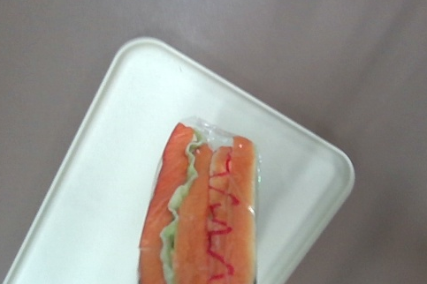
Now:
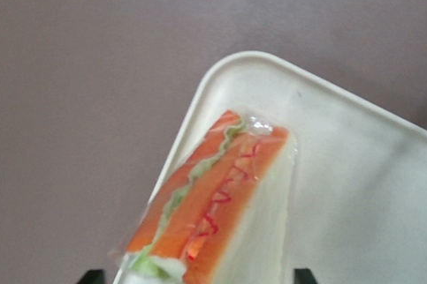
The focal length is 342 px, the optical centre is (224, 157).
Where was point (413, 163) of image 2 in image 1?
[246, 113]
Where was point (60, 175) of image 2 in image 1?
[3, 112]
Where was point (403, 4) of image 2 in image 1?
[242, 15]
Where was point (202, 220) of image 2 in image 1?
moved
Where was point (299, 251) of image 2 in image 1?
hidden
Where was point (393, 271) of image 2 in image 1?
hidden
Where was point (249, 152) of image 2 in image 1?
moved
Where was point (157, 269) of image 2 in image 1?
moved
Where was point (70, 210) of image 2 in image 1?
[10, 139]
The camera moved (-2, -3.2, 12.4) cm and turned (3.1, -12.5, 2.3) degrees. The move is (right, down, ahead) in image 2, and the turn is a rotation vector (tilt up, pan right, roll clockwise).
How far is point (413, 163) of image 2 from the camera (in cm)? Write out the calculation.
Match in image 1: (246, 113)
Lens distortion: small
With the camera's turn undone = (246, 113) rotated by (-3.1, 12.5, -2.3) degrees = (321, 128)
Parallax in x = 321 - 413 = -92 px
Pixels from centre = 321 - 224 = 97 px
Depth = (focal length * move right - pixels from centre * move ahead) / parallax = (342 * (-2) - 97 * 12.4) / (-92) = (-684 - 1202.8) / (-92) = -1886.8 / (-92) = 20.5 cm
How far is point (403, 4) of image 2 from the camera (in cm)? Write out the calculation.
Match in image 1: (242, 15)
Lens distortion: small
With the camera's turn undone = (242, 15) rotated by (-3.1, 12.5, -2.3) degrees = (312, 30)
Parallax in x = 312 - 403 = -91 px
Pixels from centre = 312 - 224 = 88 px
Depth = (focal length * move right - pixels from centre * move ahead) / parallax = (342 * (-2) - 88 * 12.4) / (-91) = (-684 - 1091.2) / (-91) = -1775.2 / (-91) = 19.5 cm
